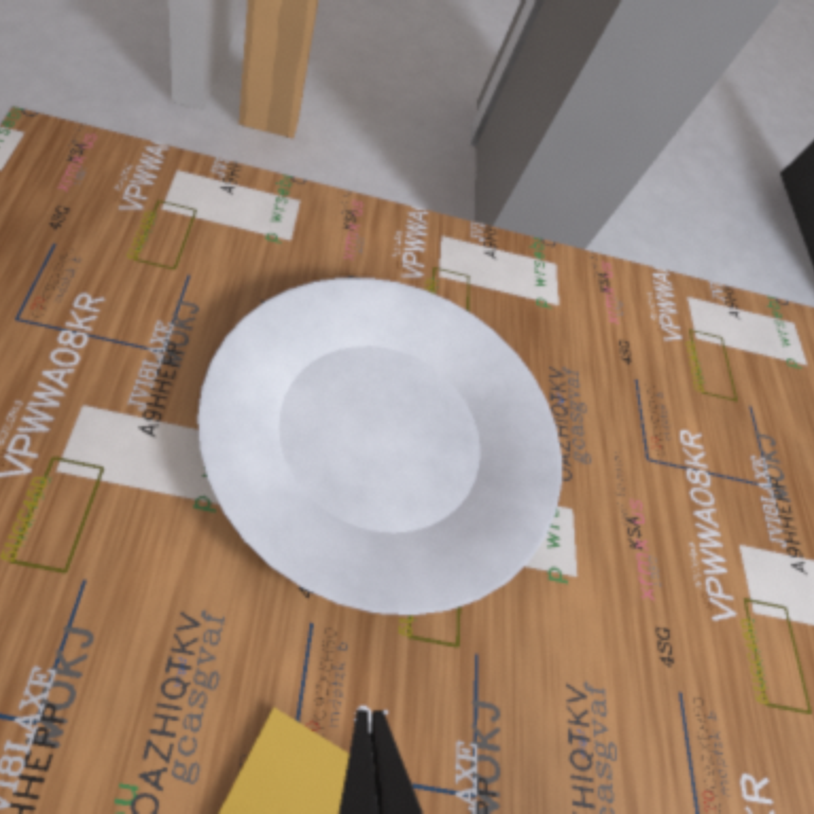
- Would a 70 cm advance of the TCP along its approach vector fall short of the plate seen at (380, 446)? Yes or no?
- no
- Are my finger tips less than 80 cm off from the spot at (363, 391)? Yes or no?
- yes
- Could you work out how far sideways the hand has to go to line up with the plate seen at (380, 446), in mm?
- 22 mm right, more or less.
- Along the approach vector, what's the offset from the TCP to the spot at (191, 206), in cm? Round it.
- Something like 39 cm.
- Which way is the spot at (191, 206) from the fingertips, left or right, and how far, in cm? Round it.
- Should be 12 cm left.
